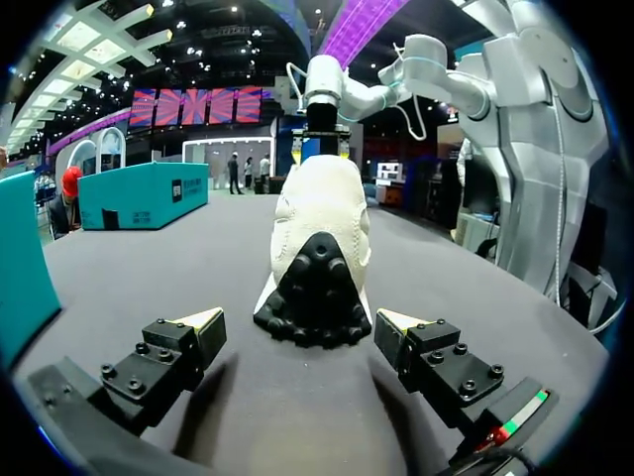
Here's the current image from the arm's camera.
> How far is pixel (388, 126) from me, looking through this camera?
Roughly 221.3 inches from the viewpoint.
> How far is pixel (417, 392) from where the picture was taken?
I'd estimate 3.5 inches.
> How much is the distance from pixel (205, 178) to pixel (305, 295)?
About 26.4 inches.
> Kindly provide the distance between pixel (364, 335) and pixel (304, 179).
Approximately 4.7 inches.
> What is the depth separation between pixel (364, 335) and pixel (438, 203), the farther of the two?
Close to 151.4 inches.
> Straight-line distance, pixel (438, 203) to pixel (388, 126)?
126.7 inches
> Would you say pixel (304, 179) lies more than 2 inches from where the camera is? (yes/no)
yes
